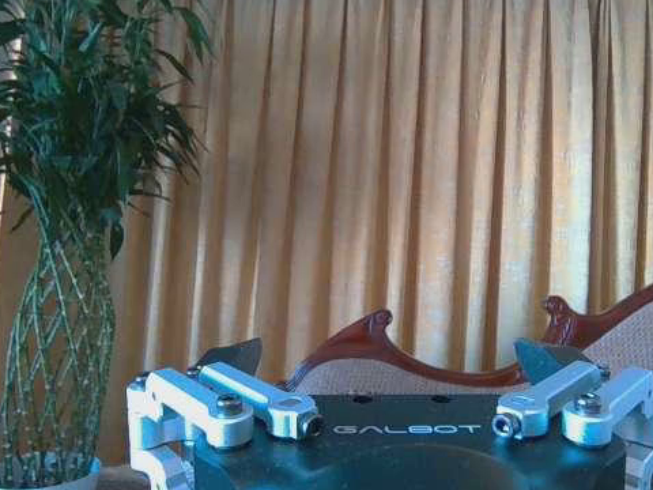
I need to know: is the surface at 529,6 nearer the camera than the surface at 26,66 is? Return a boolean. false
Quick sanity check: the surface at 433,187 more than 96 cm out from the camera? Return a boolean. true
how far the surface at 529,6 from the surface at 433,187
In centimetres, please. about 90 cm
